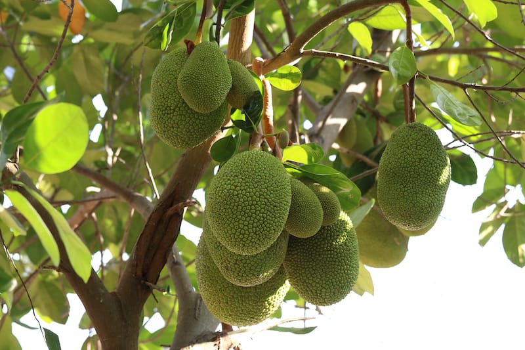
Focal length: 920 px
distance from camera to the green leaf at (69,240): 1.51 m.
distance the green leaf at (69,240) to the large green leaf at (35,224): 0.06 m.
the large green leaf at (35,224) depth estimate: 1.48 m.
